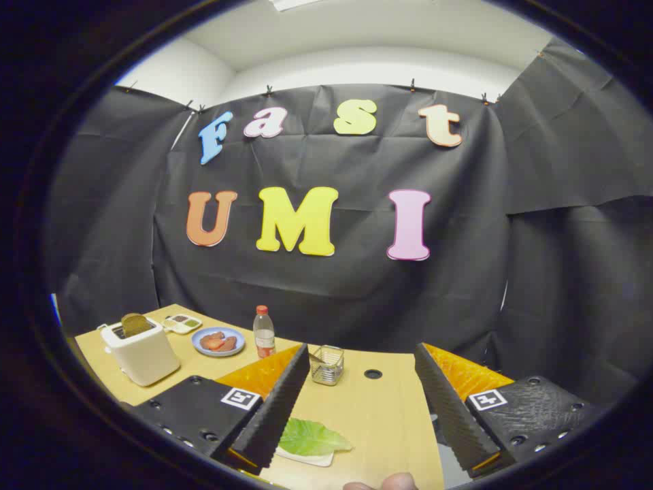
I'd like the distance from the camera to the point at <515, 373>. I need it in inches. 16.6
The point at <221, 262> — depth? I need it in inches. 38.3
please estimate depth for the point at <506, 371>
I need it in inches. 18.6
